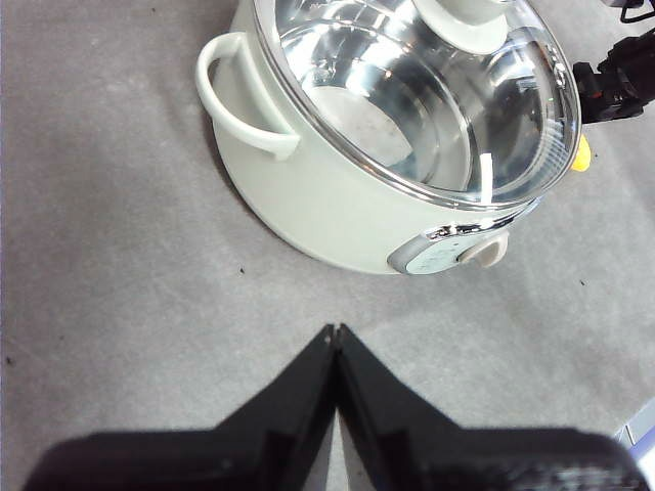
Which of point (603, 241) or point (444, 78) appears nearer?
point (444, 78)

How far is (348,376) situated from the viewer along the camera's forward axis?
0.321ft

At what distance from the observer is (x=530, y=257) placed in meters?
0.47

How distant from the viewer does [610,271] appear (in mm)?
503

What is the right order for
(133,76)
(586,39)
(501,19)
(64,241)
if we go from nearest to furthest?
(501,19)
(64,241)
(133,76)
(586,39)

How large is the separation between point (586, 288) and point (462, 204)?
0.957ft

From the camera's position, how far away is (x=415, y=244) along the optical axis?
0.974 feet

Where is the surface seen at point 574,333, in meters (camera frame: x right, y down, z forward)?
(0.231, 0.085, 0.450)

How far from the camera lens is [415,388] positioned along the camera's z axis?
36.5 cm

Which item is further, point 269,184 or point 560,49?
point 560,49

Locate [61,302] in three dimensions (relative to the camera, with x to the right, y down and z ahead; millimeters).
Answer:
(-171, 35, 293)

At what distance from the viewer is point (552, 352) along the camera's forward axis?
0.43 meters

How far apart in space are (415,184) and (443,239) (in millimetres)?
53

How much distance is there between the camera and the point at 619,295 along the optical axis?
495 millimetres

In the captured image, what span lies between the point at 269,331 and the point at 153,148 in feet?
0.54

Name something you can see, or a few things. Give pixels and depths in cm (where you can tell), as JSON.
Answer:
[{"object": "pot", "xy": [308, 205], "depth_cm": 29.0}, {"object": "glass lid", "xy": [450, 114]}]

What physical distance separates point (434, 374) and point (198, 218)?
0.732 ft

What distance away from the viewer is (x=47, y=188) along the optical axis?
315mm
